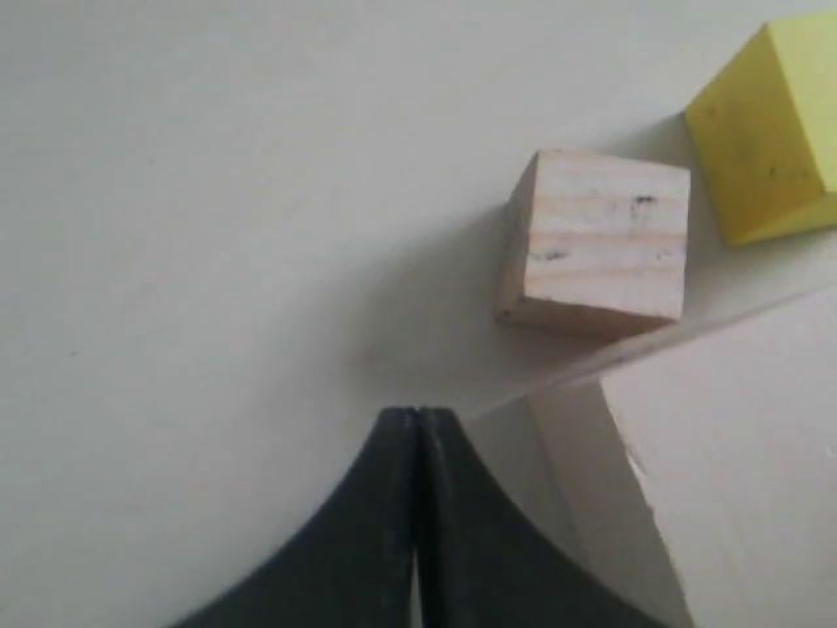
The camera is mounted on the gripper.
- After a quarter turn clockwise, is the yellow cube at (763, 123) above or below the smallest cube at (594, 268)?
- below
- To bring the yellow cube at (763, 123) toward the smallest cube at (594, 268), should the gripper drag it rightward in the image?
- no
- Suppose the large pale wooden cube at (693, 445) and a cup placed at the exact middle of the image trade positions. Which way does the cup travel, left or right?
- right
